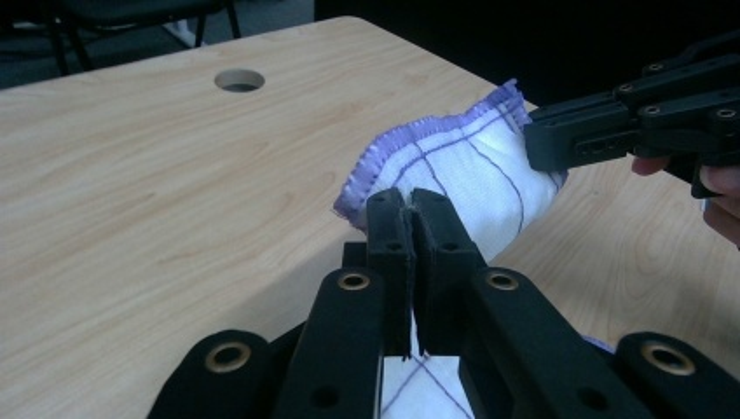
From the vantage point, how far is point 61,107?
0.318 metres

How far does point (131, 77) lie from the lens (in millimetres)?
365

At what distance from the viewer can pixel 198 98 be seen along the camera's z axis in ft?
1.169

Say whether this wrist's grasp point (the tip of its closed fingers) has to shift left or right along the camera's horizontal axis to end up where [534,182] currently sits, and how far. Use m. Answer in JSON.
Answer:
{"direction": "right", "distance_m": 0.064}

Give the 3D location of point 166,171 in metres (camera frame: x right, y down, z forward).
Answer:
(-0.152, -0.028, 0.283)

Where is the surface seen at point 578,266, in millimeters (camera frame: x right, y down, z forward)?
(152, 41, 275)

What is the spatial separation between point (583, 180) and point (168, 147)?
366 mm

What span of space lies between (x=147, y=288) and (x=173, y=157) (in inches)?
4.71

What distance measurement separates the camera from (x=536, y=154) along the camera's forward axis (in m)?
0.169

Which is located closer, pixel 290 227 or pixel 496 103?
pixel 496 103

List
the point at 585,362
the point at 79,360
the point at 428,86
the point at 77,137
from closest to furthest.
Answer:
the point at 585,362 < the point at 79,360 < the point at 77,137 < the point at 428,86

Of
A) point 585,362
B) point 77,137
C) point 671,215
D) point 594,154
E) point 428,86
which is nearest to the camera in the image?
point 585,362

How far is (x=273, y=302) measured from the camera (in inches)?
8.67

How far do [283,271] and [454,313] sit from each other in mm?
179

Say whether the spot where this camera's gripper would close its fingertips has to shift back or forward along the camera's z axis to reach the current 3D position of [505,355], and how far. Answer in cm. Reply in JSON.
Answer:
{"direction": "back", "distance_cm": 5.7}

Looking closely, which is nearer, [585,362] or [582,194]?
[585,362]

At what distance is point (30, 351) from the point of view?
0.184 metres

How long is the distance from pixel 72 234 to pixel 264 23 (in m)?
1.864

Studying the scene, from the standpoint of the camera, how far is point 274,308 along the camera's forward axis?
218mm

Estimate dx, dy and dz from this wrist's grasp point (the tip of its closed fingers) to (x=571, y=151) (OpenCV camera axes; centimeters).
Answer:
(7.8, -3.3, 5.1)

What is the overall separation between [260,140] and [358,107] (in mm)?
111

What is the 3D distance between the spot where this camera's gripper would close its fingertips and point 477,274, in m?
0.043

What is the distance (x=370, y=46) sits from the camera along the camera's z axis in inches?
19.43

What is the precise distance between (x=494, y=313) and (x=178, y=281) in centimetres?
20.9

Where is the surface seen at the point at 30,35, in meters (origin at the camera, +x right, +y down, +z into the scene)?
(-1.388, -0.712, 1.541)

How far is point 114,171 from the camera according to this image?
275 mm
